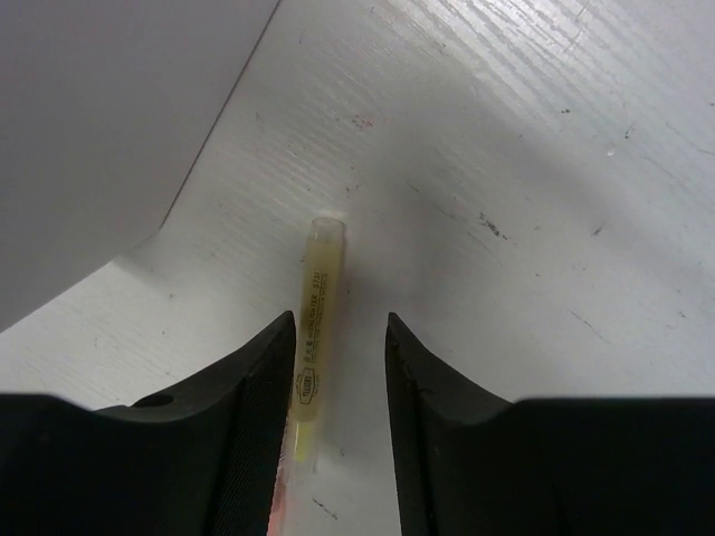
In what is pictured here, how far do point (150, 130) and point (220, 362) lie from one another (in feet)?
0.183

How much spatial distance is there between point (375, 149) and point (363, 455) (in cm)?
12.8

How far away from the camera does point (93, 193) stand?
0.095 metres

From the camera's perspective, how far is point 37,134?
0.068 metres

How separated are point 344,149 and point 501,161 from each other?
0.154 feet

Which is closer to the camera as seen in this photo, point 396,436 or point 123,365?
point 396,436

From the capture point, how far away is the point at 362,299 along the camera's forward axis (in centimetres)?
15.6

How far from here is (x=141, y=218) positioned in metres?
0.131

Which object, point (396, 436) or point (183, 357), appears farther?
point (183, 357)

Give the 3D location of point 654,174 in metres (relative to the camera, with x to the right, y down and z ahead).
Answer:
(0.085, -0.029, 0.124)

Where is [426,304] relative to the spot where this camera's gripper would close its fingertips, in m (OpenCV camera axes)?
(0.030, -0.006, 0.003)

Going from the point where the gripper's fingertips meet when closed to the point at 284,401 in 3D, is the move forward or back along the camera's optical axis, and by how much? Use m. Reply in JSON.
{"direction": "back", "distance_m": 0.023}

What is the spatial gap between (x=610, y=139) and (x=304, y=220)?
0.310ft

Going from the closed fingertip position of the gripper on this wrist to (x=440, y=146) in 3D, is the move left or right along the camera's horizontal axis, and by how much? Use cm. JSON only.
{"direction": "right", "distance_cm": 3.1}

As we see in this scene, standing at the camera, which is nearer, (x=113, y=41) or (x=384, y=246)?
(x=113, y=41)

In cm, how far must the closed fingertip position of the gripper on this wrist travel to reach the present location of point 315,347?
1.4

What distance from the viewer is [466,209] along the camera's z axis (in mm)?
136

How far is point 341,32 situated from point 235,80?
34mm

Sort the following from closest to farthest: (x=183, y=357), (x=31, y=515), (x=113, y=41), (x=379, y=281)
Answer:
1. (x=31, y=515)
2. (x=113, y=41)
3. (x=379, y=281)
4. (x=183, y=357)

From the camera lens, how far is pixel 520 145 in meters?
0.126

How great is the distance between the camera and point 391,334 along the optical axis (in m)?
0.127

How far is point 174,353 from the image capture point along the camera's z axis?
0.180m

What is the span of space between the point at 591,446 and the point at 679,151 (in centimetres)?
12.3

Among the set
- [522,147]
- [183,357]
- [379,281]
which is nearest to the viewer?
[522,147]

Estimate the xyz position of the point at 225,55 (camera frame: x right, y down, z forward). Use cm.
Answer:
(-3.4, -5.6, 11.1)

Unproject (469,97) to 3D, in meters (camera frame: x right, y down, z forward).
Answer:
(0.032, -0.050, 0.123)

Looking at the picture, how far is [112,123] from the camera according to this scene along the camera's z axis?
84mm
